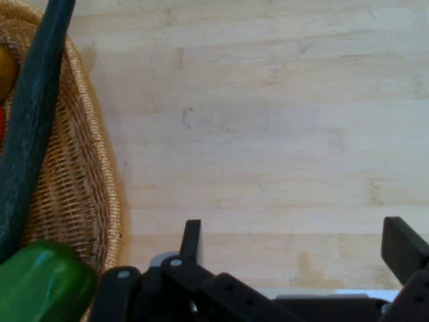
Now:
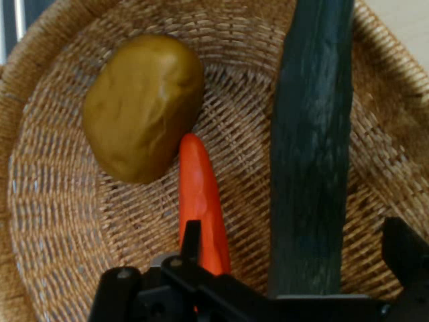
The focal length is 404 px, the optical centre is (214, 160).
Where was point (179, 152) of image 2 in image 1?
out of view
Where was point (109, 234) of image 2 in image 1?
out of view
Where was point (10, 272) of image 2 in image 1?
out of view
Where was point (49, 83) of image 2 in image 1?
out of view
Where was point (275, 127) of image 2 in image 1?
[15, 93]
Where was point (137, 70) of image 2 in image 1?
out of view
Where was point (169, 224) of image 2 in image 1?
out of view
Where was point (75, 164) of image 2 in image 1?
out of view
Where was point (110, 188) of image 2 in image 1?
out of view
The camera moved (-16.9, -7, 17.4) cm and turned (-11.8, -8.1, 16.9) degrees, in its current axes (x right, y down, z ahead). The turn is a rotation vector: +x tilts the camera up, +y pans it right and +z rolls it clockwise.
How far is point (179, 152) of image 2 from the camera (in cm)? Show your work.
Match in image 1: out of view, so can't triangulate
Depth by eye ≈ 26.0 cm
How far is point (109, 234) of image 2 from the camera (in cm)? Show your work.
Match in image 1: out of view, so can't triangulate
Depth by eye ≈ 29.1 cm
